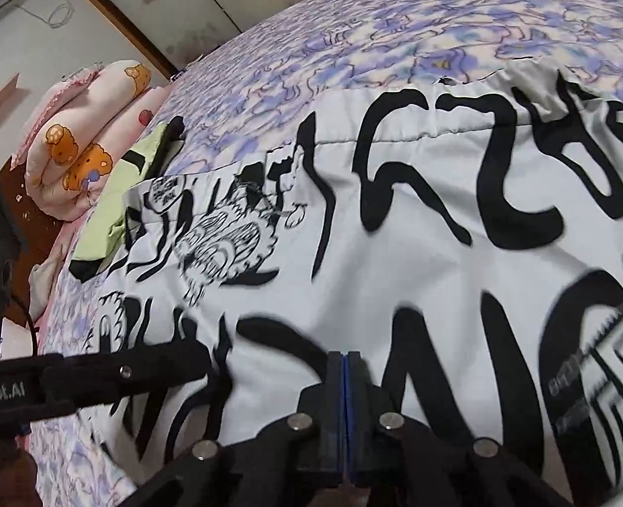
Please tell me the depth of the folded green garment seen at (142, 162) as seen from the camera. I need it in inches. 19.9
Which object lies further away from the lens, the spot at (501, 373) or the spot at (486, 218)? spot at (486, 218)
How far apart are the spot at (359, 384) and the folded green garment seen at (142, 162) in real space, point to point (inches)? 22.9
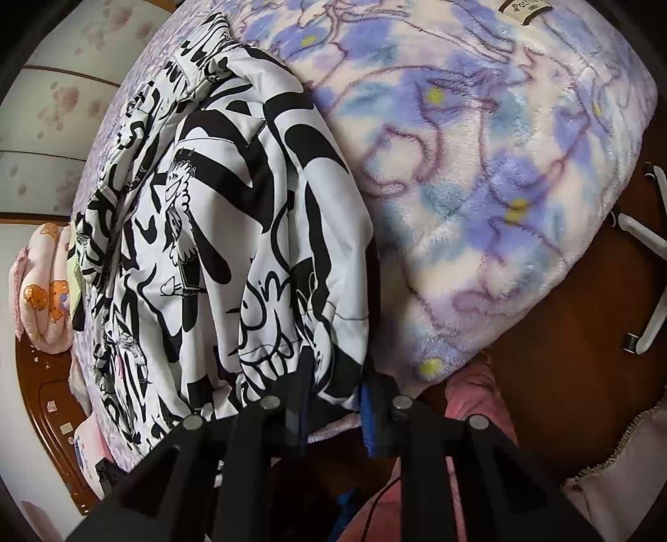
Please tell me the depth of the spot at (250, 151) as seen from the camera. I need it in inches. 4.4
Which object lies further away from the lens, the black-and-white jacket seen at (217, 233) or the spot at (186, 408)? spot at (186, 408)
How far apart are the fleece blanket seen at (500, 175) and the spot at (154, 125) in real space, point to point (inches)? 15.6
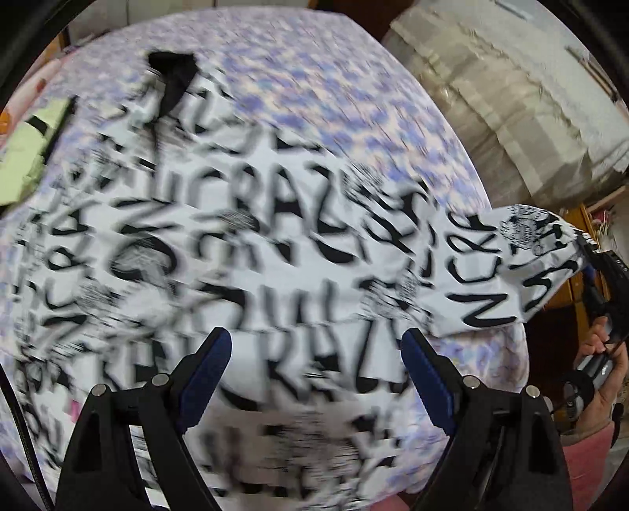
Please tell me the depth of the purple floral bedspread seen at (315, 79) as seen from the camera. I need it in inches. 16.7
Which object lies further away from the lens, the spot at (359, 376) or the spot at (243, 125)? spot at (243, 125)
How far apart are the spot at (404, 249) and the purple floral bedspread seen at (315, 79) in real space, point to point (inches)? 16.8
